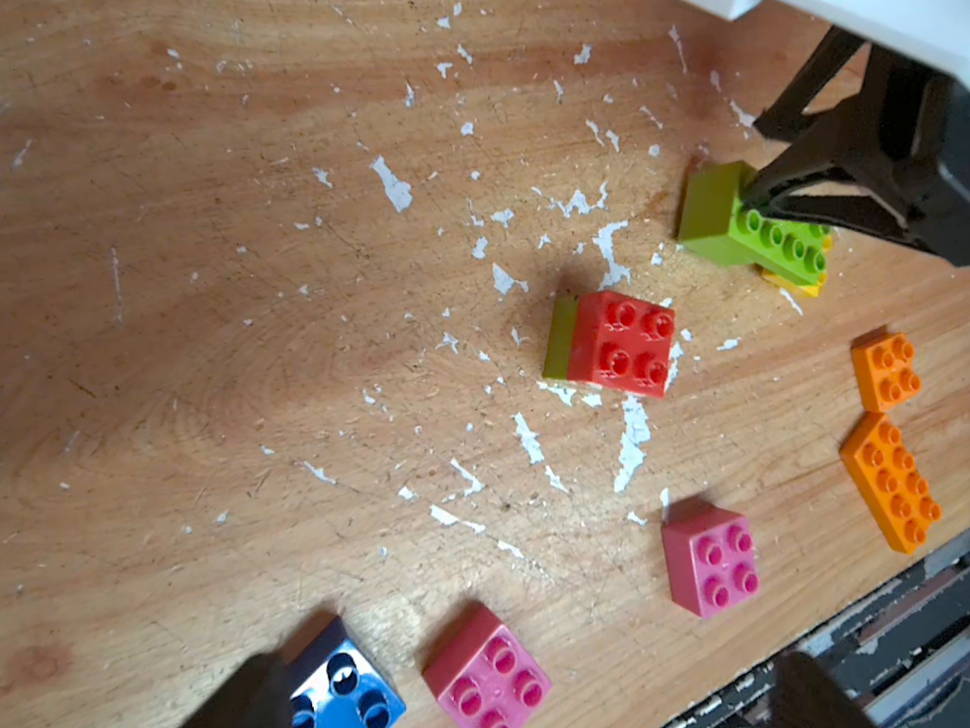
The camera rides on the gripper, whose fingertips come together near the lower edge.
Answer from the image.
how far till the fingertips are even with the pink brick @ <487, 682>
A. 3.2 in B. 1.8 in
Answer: A
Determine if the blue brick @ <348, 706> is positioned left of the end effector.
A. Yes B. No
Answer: A
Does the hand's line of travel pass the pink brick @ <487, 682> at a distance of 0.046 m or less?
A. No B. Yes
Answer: A
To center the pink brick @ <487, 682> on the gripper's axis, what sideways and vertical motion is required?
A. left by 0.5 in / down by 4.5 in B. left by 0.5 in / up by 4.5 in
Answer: A
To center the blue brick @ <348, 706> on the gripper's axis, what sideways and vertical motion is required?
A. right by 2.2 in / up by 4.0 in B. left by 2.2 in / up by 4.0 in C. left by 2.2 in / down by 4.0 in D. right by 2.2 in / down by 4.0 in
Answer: C
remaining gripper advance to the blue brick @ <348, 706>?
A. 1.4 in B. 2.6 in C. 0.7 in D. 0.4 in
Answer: B
